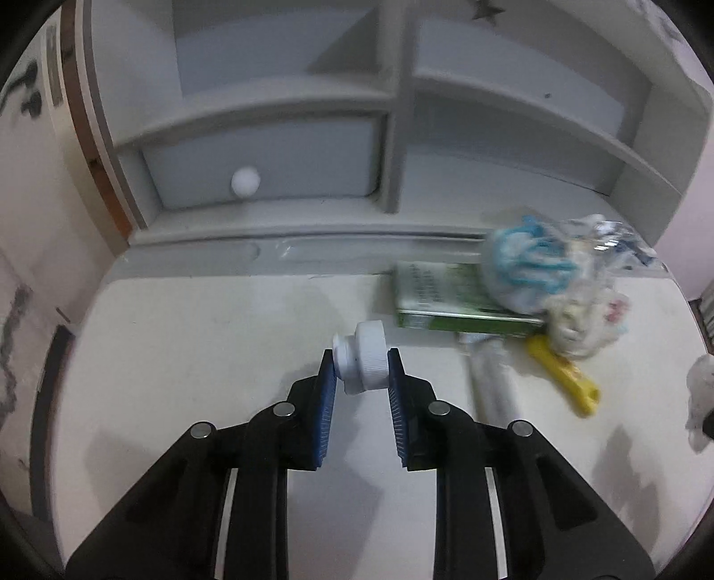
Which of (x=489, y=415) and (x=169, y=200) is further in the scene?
(x=169, y=200)

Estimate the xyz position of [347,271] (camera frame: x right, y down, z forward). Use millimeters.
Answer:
(-7, -13, 192)

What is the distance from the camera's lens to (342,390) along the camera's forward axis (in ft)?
0.46

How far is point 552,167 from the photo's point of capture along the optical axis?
0.32 m

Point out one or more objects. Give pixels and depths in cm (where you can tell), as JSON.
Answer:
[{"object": "white desk", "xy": [187, 357], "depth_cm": 14.5}, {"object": "white knob", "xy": [245, 181], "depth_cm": 19.7}, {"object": "blue-and-white wad", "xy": [527, 267], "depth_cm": 13.1}, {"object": "long clear wrapper", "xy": [491, 379]}, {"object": "green box", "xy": [446, 301], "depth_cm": 15.1}, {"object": "small white ribbed cap-like container", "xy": [364, 362], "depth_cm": 10.7}]

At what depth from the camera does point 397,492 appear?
106 millimetres

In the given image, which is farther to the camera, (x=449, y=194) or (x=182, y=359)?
(x=449, y=194)

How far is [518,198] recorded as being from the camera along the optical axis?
27.3 cm

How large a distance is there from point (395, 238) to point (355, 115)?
9.9 cm

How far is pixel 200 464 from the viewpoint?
0.178ft

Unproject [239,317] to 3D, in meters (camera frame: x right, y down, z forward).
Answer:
(-0.076, 0.018, 0.165)

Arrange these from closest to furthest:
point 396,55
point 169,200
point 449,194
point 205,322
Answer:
1. point 396,55
2. point 205,322
3. point 169,200
4. point 449,194

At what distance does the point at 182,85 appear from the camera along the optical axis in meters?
0.21

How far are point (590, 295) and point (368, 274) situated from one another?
0.15m

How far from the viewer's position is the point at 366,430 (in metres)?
0.13

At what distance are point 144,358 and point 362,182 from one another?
21.3cm

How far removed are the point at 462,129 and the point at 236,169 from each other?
273 mm

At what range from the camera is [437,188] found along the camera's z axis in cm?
26.6
